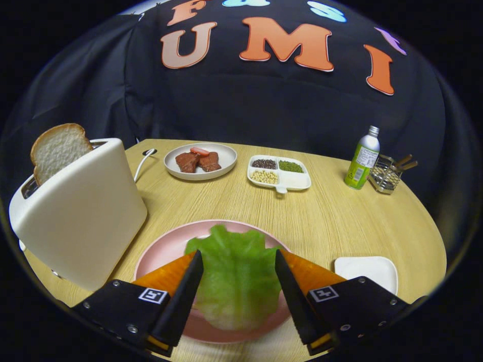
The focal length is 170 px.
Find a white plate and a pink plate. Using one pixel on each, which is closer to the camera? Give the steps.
White plate: at (226, 154), depth: about 52.2 cm
Pink plate: at (165, 250), depth: about 20.6 cm
Comparison: 20.6 < 52.2
Answer: pink plate
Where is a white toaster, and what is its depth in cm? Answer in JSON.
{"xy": [102, 212], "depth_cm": 15.3}
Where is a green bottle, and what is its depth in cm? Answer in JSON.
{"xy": [367, 151], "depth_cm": 33.3}
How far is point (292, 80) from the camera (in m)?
0.513
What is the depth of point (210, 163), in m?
0.455
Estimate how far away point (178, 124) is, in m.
0.804
